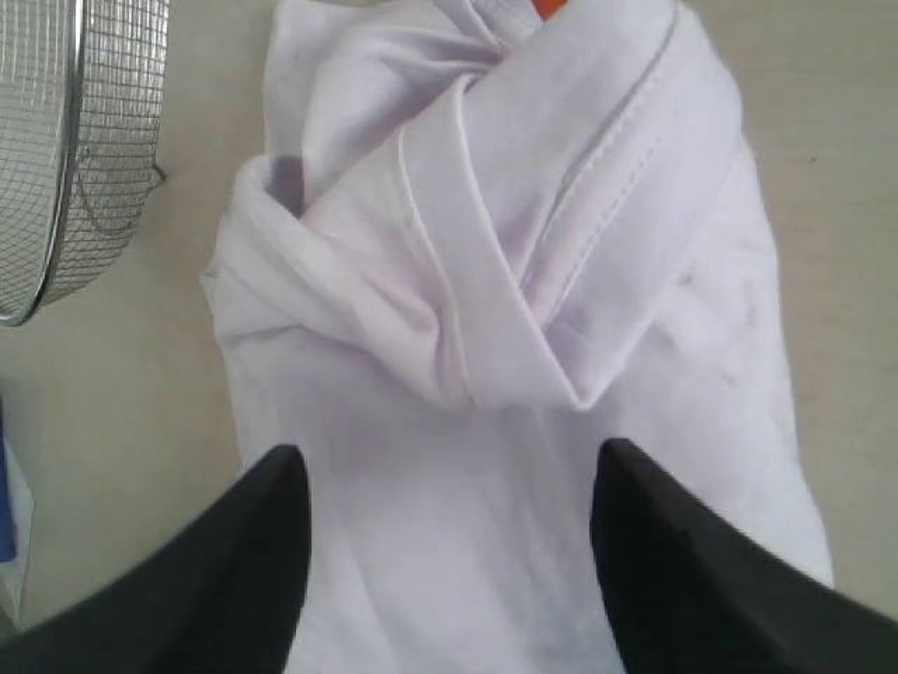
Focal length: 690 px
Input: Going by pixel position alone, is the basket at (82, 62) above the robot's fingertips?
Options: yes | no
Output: yes
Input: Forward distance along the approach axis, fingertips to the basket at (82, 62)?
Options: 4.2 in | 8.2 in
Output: 8.2 in
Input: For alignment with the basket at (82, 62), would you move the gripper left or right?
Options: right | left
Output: left
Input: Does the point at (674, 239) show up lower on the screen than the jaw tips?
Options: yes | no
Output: no
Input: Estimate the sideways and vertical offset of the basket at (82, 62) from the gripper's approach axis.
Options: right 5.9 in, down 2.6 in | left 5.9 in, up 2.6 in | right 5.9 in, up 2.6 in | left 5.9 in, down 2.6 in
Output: left 5.9 in, up 2.6 in
